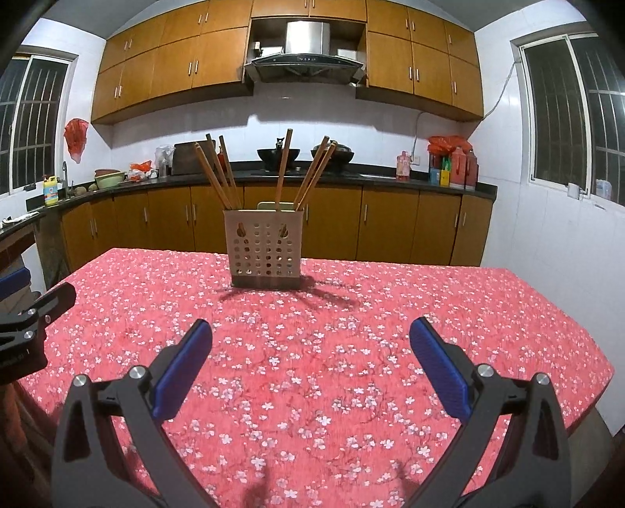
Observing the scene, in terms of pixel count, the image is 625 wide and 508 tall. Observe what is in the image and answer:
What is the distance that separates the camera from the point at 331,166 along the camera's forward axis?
1.67m

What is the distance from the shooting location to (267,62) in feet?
4.15

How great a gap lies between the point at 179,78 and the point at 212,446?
7.001 ft

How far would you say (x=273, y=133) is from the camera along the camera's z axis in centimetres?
184.1

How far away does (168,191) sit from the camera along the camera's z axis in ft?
4.63

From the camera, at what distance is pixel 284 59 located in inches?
49.43

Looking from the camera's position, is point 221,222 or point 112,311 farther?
point 221,222

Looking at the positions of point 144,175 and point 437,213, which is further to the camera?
point 144,175

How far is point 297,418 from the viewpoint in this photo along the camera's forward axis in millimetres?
193

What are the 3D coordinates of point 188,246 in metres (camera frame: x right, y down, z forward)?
(-0.883, -0.060, 1.565)

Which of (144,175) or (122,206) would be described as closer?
(122,206)

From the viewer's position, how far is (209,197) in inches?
57.17

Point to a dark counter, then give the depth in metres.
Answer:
(371, 178), 1.595 metres

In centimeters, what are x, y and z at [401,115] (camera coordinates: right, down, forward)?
(81.6, -127.0, 181.1)

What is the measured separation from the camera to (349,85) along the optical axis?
1708 millimetres

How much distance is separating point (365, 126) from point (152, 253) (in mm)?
1938

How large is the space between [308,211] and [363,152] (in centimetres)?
87.7

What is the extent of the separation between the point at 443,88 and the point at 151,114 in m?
2.67
